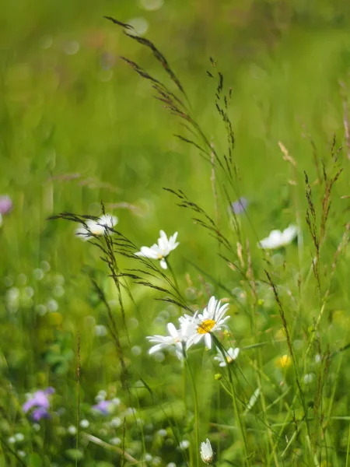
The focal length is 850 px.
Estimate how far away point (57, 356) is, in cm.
77.8
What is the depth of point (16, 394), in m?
0.76
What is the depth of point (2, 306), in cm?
93.2
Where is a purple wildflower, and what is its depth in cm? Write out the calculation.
Location: (39, 404)
Edge pixels: (32, 417), (50, 387)
Apparent span = √((50 − 32)² + (417 − 387)²) = 35 px
Real span ≈ 3.0 cm
Distance = focal length × real span / apparent span = 850 × 3.0 / 35 = 72.9 cm
